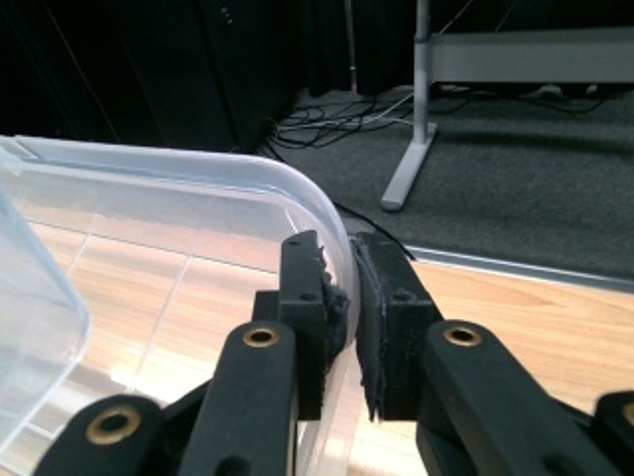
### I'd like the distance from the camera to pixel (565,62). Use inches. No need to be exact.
about 49 in

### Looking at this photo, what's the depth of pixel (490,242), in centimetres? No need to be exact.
about 122 cm

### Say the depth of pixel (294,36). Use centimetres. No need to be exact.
about 186 cm

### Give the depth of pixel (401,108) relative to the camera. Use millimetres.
about 1811 mm

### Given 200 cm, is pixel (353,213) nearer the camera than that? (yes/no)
yes

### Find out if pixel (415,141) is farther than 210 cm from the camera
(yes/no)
no

